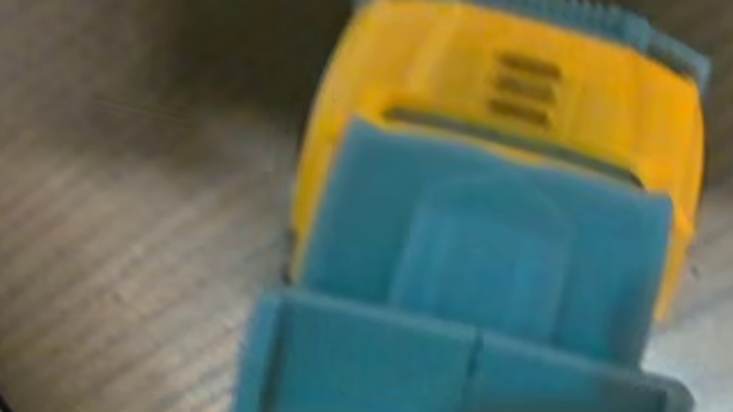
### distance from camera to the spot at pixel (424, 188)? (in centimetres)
7.9 centimetres.

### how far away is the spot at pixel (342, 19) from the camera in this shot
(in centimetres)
14.3 centimetres.

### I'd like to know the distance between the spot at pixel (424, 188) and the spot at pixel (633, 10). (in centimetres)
7.7 centimetres.

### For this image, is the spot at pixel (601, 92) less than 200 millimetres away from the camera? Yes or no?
Yes.

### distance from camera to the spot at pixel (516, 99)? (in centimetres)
9.0 centimetres.

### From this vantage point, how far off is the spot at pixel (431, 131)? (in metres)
0.082 metres.

